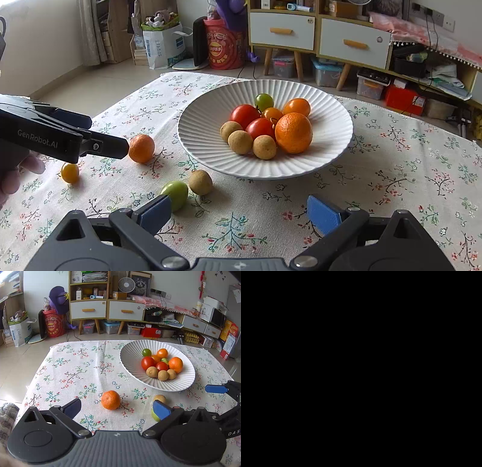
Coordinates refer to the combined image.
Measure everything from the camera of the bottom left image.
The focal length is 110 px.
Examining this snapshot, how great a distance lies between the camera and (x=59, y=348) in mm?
357

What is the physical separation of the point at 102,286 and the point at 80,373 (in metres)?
1.131

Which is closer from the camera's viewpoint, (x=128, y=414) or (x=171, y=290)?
(x=128, y=414)

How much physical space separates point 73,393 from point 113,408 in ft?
0.309

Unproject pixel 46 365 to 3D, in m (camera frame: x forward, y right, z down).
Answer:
(0.290, -0.214, -0.027)

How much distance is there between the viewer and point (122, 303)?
0.942 m

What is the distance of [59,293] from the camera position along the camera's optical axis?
0.831 meters

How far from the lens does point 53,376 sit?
261 millimetres

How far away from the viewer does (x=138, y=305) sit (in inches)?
38.19

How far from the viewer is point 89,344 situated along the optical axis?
37.8 cm

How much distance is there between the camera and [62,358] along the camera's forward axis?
0.318m

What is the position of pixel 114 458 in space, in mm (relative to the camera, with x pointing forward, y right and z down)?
(41, -1, 39)

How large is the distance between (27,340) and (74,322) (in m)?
0.689

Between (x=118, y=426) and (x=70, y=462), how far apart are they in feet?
0.535

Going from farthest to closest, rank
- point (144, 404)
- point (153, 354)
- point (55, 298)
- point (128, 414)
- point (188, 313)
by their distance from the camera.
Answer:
point (188, 313)
point (55, 298)
point (153, 354)
point (144, 404)
point (128, 414)

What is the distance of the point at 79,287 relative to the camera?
2.742ft

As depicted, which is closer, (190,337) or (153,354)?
(153,354)

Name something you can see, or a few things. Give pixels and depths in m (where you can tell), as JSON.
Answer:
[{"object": "green fruit", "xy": [155, 416]}, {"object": "floral cloth", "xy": [75, 369], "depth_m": 0.286}, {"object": "white ribbed bowl", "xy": [132, 355], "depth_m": 0.304}, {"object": "red bucket", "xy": [55, 323], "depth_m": 1.014}, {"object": "loose mandarin", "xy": [111, 400], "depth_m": 0.195}, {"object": "longan", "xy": [160, 398]}]
